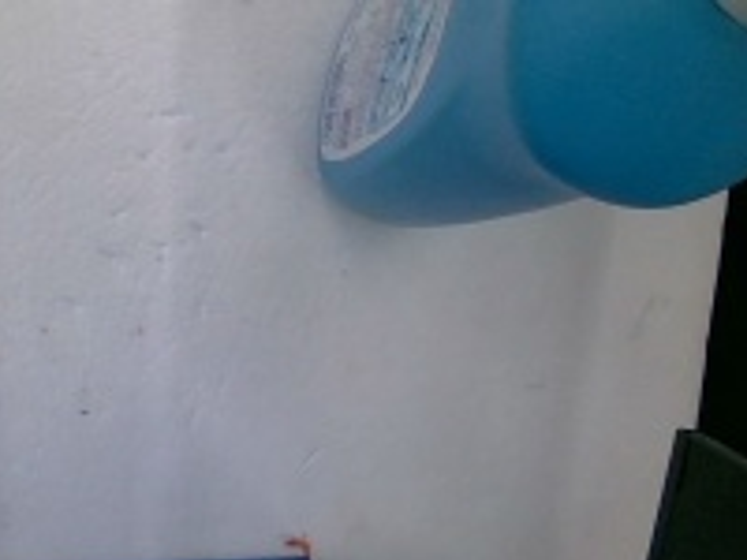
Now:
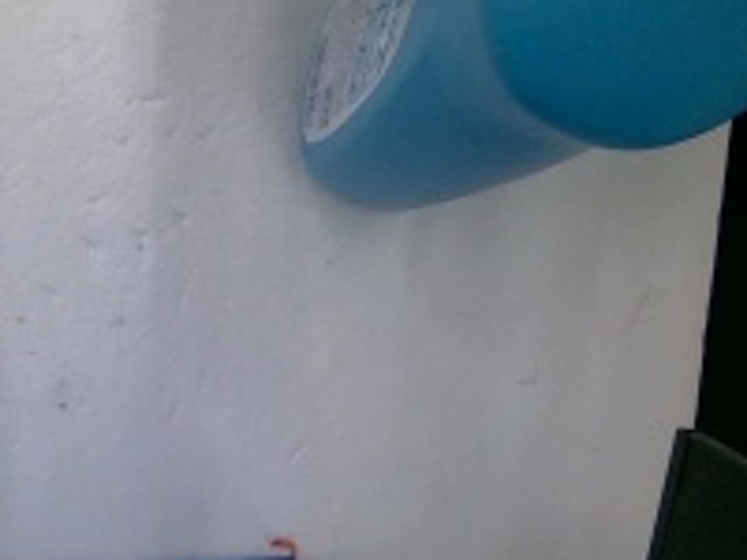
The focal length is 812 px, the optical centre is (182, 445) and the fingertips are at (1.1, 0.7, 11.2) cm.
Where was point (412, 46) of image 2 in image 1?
[437, 94]
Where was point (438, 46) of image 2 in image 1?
[463, 100]
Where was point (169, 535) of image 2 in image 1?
[187, 536]
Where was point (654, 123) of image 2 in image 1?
[659, 187]
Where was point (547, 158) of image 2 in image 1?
[555, 199]
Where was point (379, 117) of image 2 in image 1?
[400, 154]
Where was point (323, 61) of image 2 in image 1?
[340, 82]
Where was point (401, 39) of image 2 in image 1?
[425, 82]
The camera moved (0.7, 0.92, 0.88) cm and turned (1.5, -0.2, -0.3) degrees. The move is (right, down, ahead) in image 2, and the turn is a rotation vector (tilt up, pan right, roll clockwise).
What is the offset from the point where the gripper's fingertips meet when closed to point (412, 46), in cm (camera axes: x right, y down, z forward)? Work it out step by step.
In image 1: (437, 94)
Lens distortion: small
Without the rotation = (437, 94) rotated by (-1.5, 0.2, 0.3) degrees = (439, 120)
Shift in y = 120 - 46 = 74 px
Pixels from centre = 120 - 445 = -325 px
Depth = (focal length · move down - pixels from centre · move ahead) / shift = (812 · 0.92 - (-325) · 0.88) / 74 = (747.04 - (-286)) / 74 = 1033.04 / 74 = 14.0 cm
Right of the camera = (x - centre x) · depth / focal length = (412 - 182) · 14.0 / 812 = 4.0 cm
Down from the camera = (y - centre y) · depth / focal length = (46 - 445) · 14.0 / 812 = -6.9 cm
From the fingertips = (right, down, depth) - fingertips = (4.0, -6.9, 14.0) - (1.1, 0.7, 11.2) = (2.9, -7.6, 2.8) cm
Is that point where the fingertips would close? no
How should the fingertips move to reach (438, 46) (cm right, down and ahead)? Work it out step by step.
In image 1: (463, 100)
Lens distortion: small
Without the rotation = (463, 100) rotated by (-1.5, 0.2, 0.3) degrees = (465, 126)
Shift in y = 126 - 46 = 80 px
Pixels from centre = 126 - 445 = -319 px
Depth = (focal length · move down - pixels from centre · move ahead) / shift = (812 · 0.92 - (-319) · 0.88) / 80 = (747.04 - (-280.72)) / 80 = 1027.76 / 80 = 12.8 cm
Right of the camera = (x - centre x) · depth / focal length = (438 - 182) · 12.8 / 812 = 4.0 cm
Down from the camera = (y - centre y) · depth / focal length = (46 - 445) · 12.8 / 812 = -6.3 cm
From the fingertips = (right, down, depth) - fingertips = (4.0, -6.3, 12.8) - (1.1, 0.7, 11.2) = (2.9, -7.0, 1.6) cm
Is that point where the fingertips would close? no
